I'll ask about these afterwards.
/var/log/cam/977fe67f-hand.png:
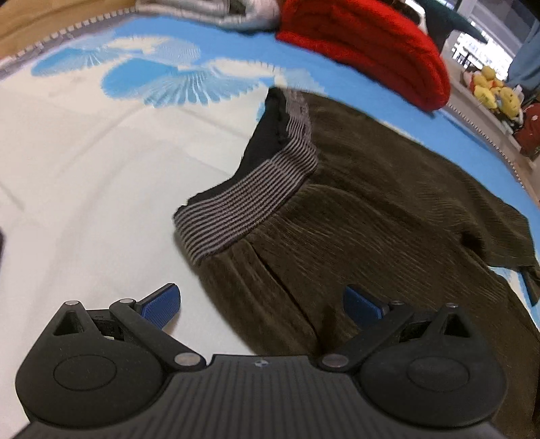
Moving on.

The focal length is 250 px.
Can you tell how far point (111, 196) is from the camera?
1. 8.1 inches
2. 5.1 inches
1

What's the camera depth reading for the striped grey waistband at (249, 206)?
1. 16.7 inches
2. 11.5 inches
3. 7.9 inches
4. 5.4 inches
3

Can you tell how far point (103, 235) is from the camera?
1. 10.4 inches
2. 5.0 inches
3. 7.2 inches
3

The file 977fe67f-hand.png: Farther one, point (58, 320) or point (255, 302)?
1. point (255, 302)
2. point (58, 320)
1

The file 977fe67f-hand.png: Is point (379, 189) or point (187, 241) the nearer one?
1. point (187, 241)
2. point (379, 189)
1

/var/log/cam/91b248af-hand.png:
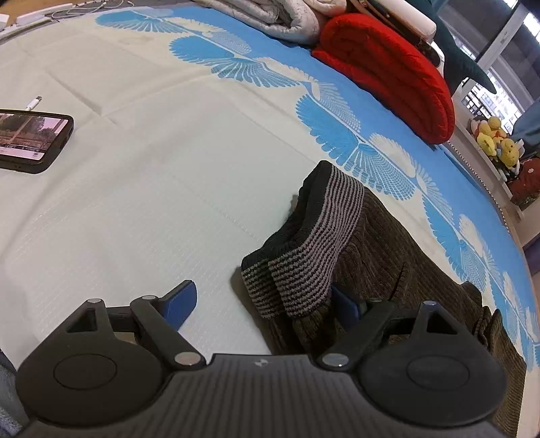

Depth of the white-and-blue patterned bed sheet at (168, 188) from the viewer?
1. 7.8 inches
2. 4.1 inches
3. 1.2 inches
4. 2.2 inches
1

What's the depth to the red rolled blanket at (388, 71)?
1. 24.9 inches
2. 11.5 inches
1

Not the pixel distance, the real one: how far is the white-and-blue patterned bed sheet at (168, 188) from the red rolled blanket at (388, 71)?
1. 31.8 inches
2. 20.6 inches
1

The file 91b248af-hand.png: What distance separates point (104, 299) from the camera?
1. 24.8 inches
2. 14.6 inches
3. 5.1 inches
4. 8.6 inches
3

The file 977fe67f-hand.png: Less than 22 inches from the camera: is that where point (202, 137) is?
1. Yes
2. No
1

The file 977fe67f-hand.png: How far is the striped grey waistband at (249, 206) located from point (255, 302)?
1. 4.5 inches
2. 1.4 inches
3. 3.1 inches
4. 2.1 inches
3

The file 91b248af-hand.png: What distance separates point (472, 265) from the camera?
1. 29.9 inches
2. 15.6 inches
2

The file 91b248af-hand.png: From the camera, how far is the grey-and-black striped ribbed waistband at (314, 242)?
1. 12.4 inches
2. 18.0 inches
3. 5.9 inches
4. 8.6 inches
3

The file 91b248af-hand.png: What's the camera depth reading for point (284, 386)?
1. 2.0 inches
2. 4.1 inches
1

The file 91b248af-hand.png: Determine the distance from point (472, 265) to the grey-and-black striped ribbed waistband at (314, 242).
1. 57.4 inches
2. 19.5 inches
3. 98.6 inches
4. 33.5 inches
2

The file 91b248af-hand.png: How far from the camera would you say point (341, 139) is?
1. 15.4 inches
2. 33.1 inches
1

